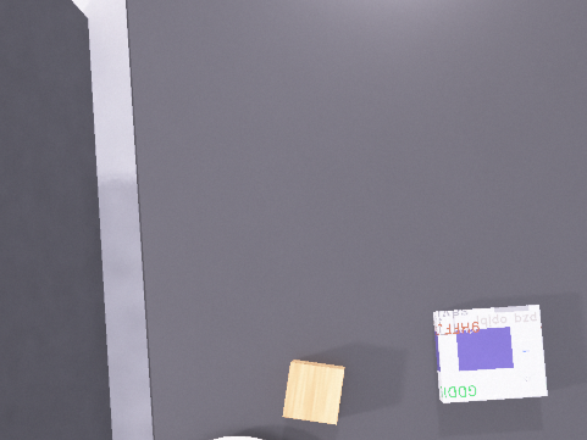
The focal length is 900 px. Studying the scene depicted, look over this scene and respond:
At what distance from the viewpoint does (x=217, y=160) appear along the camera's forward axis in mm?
755

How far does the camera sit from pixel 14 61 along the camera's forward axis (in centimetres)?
129.6

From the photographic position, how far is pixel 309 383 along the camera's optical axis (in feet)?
2.260

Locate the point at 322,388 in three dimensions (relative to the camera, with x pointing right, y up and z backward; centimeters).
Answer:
(2.3, -12.9, -68.8)

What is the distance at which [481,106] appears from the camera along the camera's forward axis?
745 mm

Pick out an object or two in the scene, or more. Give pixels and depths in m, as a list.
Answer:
- box (489, 354): 0.694 m
- block (314, 391): 0.688 m

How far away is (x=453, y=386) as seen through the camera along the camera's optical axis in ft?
2.274

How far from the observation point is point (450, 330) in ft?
2.290

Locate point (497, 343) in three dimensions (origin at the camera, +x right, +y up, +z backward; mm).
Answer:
(160, -97, -694)

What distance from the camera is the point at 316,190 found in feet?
2.449

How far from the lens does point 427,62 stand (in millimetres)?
752
